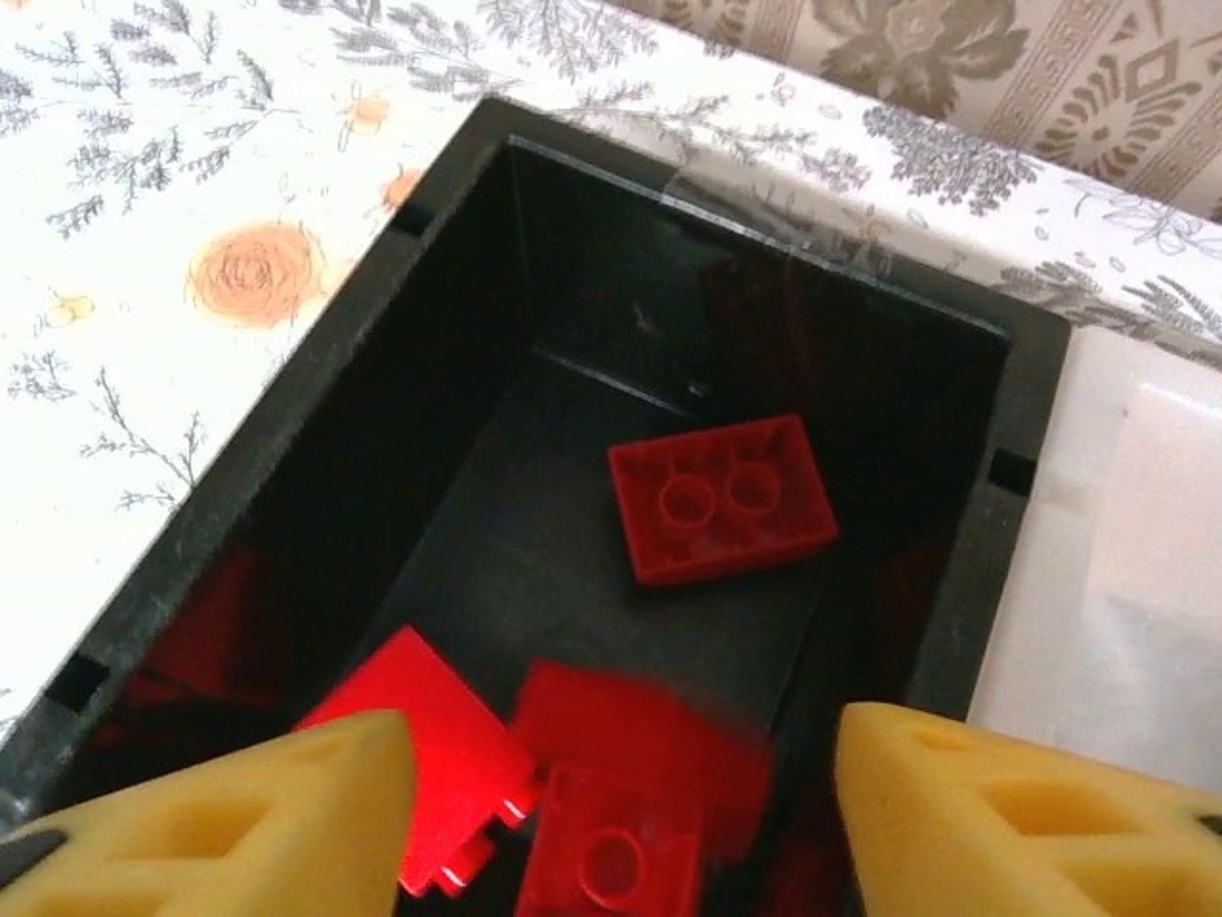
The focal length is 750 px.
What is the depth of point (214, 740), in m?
0.133
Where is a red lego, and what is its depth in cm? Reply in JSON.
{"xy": [728, 501], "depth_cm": 17.6}
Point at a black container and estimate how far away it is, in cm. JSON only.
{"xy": [541, 316], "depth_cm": 19.3}
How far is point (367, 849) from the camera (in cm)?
7.9
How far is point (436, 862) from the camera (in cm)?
13.2
